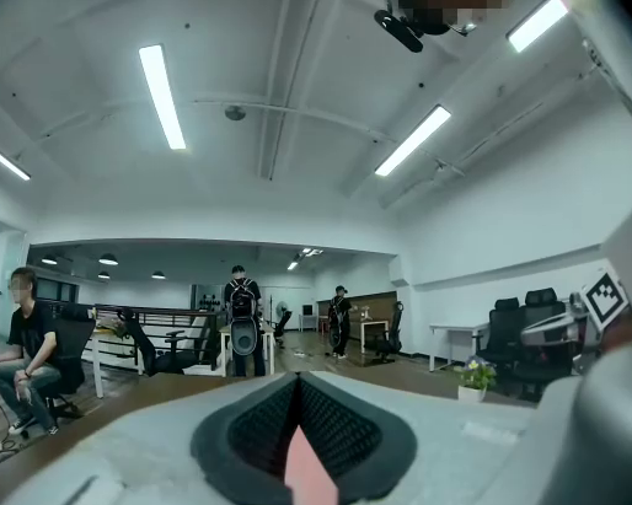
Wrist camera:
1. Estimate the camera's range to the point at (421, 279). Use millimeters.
3321
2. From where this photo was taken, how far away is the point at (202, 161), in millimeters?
2568
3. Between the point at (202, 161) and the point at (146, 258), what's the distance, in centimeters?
360.8
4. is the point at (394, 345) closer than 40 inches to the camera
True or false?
False
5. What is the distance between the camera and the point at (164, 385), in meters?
0.478
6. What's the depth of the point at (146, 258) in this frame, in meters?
3.953
